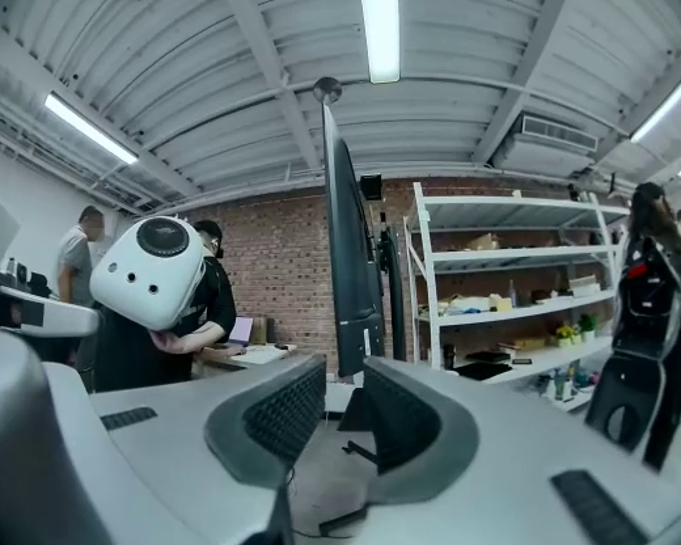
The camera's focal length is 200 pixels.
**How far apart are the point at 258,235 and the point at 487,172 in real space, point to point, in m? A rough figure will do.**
roughly 2.8 m

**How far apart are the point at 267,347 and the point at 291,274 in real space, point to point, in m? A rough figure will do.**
roughly 0.8 m

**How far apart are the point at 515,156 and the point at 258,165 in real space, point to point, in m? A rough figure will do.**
roughly 3.0 m

